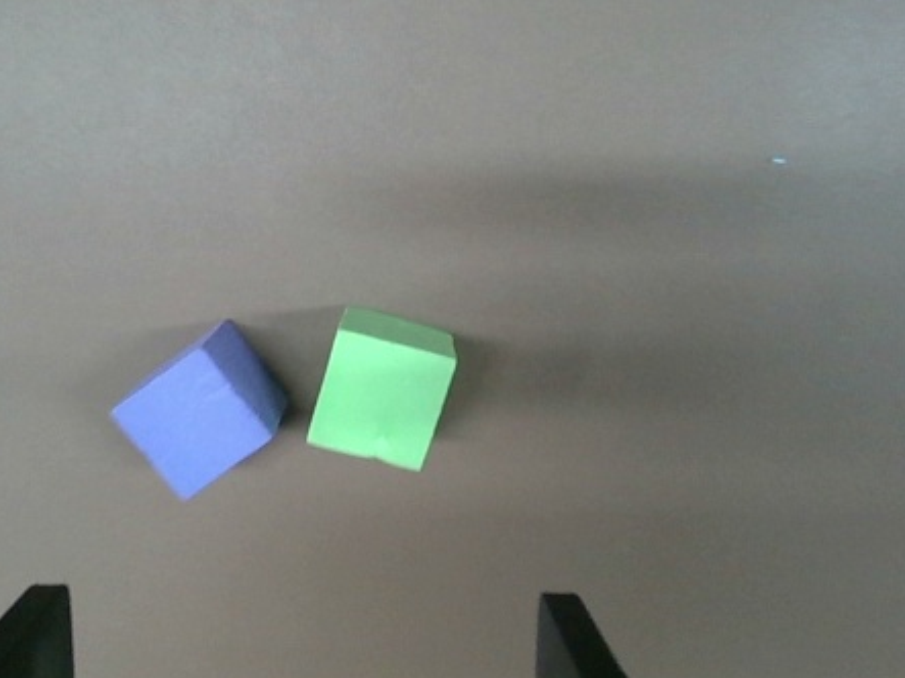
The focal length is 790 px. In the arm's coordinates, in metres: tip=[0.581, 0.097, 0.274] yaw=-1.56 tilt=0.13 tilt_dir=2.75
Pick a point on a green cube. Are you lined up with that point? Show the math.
Green cube: at (393, 366)
Spot straight below the gripper: (356, 367)
Error right in the picture ≈ 0.018 m
Error up in the picture ≈ 0.001 m
Picture right, in the arm's axes = (cos(yaw), sin(yaw)) = (cos(-1.56), sin(-1.56)) = (0.011, -1.000)
Picture up, in the arm's axes = (-sin(yaw), cos(yaw)) = (1.000, 0.011)
Move = error right × picture right + error up × picture up = 0.018 × (0.011, -1.000) + 0.001 × (1.000, 0.011) = (0.001, -0.018) m
New position = tip + move = (0.581, 0.097) + (0.001, -0.018) = (0.582, 0.079) m
Distance to move = √(0.001² + (-0.018)²) = 0.018 m
Lined up (within 0.02 m)? 0.018 < 0.02, so yes
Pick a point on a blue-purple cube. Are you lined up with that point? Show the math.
Blue-purple cube: at (211, 405)
Spot straight below the gripper: (356, 367)
Error right in the picture ≈ -0.072 m
Error up in the picture ≈ -0.019 m
Picture right, in the arm's axes = (cos(yaw), sin(yaw)) = (cos(-1.56), sin(-1.56)) = (0.011, -1.000)
Picture up, in the arm's axes = (-sin(yaw), cos(yaw)) = (1.000, 0.011)
Move = error right × picture right + error up × picture up = -0.072 × (0.011, -1.000) + (-0.019) × (1.000, 0.011) = (-0.020, 0.072) m
New position = tip + move = (0.581, 0.097) + (-0.020, 0.072) = (0.561, 0.169) m
Distance to move = √((-0.020)² + 0.072²) = 0.075 m
Lined up (within 0.02 m)? 0.075 ≥ 0.02, so no
